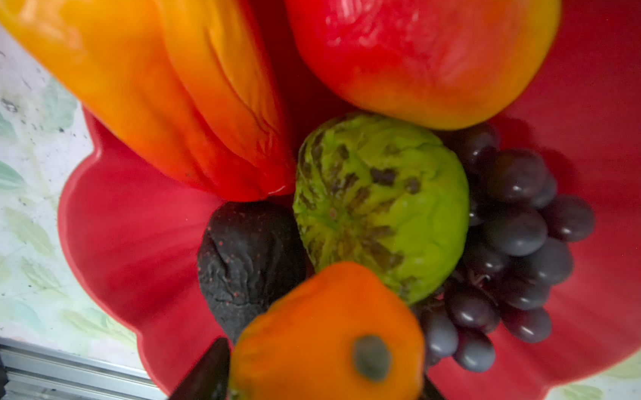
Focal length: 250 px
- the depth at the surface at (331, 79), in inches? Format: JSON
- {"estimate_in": 3}
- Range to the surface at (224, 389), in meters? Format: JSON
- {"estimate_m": 0.08}
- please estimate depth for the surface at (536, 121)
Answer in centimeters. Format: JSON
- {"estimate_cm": 11}
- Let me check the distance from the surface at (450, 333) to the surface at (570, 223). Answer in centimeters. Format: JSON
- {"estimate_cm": 6}
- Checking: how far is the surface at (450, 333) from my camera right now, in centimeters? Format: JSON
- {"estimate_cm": 11}
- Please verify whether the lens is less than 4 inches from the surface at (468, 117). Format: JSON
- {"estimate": true}
